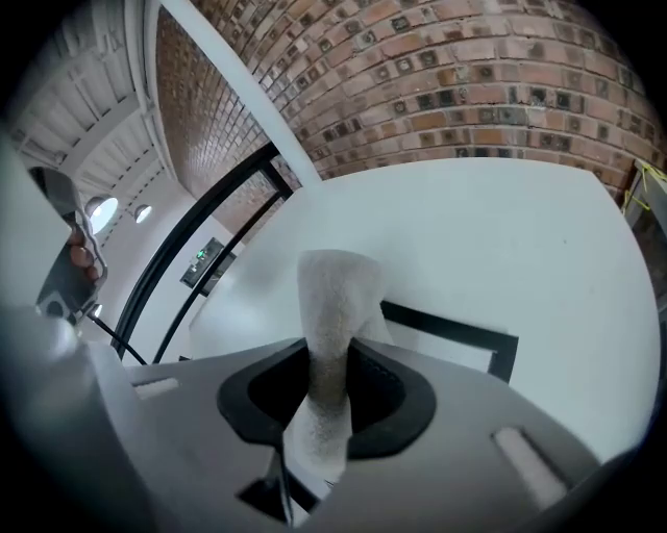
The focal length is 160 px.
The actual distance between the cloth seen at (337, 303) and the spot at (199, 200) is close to 75 cm.
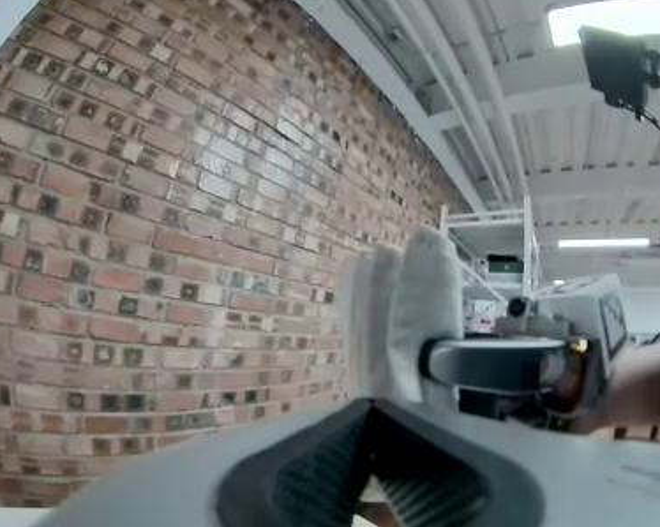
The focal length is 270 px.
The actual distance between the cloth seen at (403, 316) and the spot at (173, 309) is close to 69 cm.
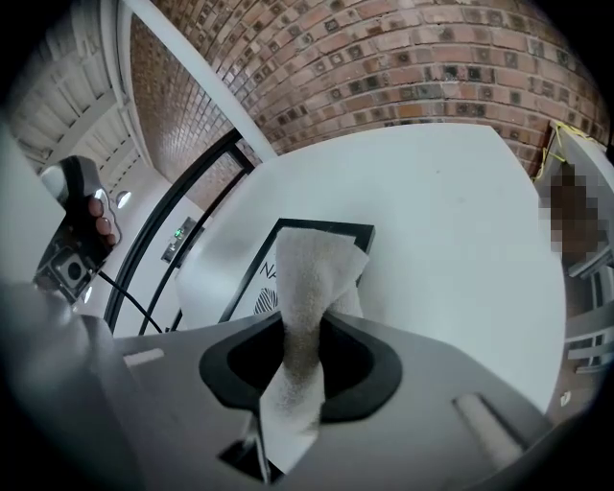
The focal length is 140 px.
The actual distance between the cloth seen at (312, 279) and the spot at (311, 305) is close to 2 cm.
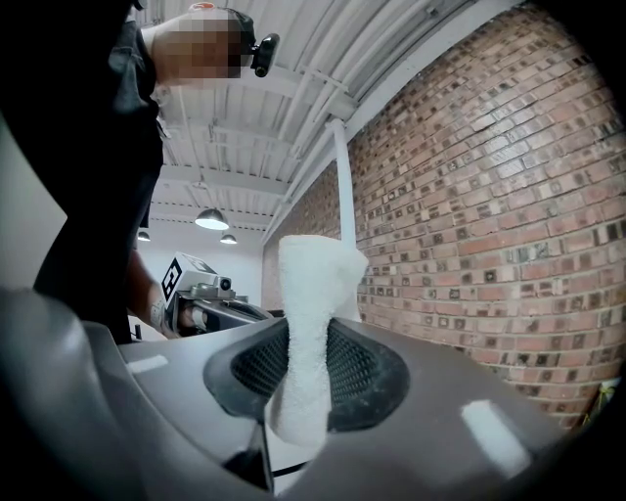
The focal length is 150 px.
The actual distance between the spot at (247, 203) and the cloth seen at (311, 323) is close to 352 cm.
